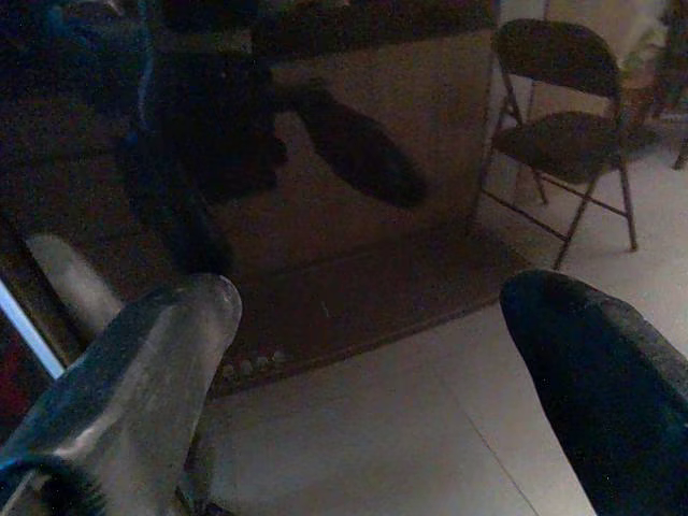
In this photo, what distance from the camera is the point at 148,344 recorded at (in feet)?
0.213

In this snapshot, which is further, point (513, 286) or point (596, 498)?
point (513, 286)

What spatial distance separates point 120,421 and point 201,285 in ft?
0.117

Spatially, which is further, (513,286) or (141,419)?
(513,286)

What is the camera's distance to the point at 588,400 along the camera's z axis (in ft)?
0.235

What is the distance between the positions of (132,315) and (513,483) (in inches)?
48.21

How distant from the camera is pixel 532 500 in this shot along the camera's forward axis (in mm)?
1121

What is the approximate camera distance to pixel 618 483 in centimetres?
6.6

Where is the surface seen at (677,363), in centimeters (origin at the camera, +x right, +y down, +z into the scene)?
(4.7, 1.6, 6.1)

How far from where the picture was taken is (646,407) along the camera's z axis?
0.062m

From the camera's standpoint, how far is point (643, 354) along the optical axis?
64 millimetres

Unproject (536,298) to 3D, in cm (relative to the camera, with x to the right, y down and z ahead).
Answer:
(3.9, 0.9, 8.7)

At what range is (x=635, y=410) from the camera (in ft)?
0.207

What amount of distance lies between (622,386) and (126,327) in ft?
0.250

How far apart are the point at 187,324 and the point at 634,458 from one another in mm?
73

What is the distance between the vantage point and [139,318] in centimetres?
6.9

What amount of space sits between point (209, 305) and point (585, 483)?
0.074 metres

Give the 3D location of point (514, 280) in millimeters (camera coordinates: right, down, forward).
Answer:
(40, 6, 100)

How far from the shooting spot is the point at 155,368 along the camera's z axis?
0.208ft
